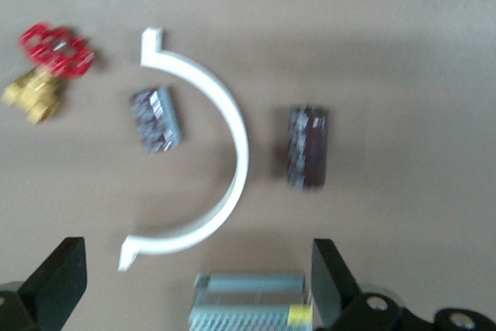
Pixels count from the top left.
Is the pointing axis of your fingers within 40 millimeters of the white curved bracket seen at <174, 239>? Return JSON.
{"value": false}

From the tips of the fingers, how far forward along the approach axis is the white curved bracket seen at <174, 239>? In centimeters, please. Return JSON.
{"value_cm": 15.1}

